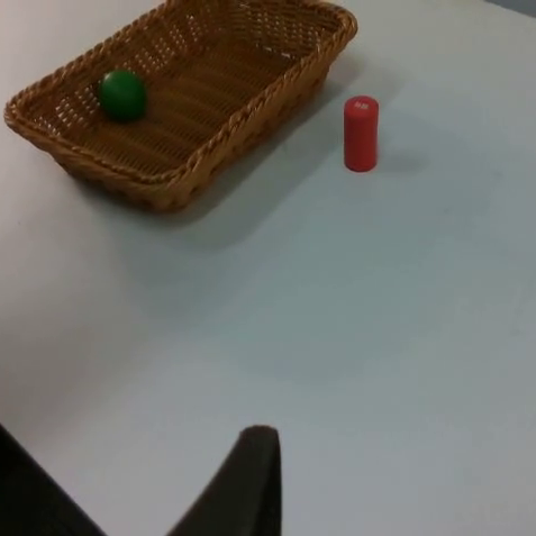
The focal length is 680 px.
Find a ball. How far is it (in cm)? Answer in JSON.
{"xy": [123, 94], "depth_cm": 63.0}
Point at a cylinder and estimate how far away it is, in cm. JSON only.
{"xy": [361, 134], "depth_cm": 58.2}
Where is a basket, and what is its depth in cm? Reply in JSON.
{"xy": [176, 185], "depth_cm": 52.7}
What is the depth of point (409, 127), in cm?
65.2
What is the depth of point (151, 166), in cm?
61.6
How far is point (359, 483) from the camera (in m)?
0.420
